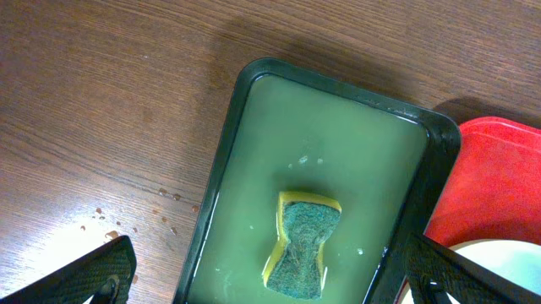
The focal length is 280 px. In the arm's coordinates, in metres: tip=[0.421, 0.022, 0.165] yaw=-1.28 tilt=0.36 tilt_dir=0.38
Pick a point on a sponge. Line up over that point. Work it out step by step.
Sponge: at (308, 211)
Going straight down, the gripper lands at: (276, 170)
Error right in the image ≈ 0.029 m
Error up in the image ≈ -0.032 m
Image right, in the arm's axes = (cos(yaw), sin(yaw)) = (cos(-1.28), sin(-1.28)) = (0.287, -0.958)
Image up, in the arm's axes = (-sin(yaw), cos(yaw)) = (0.958, 0.287)
Move = error right × image right + error up × image up = 0.029 × (0.287, -0.958) + (-0.032) × (0.958, 0.287) = (-0.022, -0.037) m
New position = tip + move = (0.421, 0.022) + (-0.022, -0.037) = (0.399, -0.015) m
Distance to move = √((-0.022)² + (-0.037)²) = 0.043 m
Lined up before moving (within 0.02 m)? 0.043 ≥ 0.02, so no
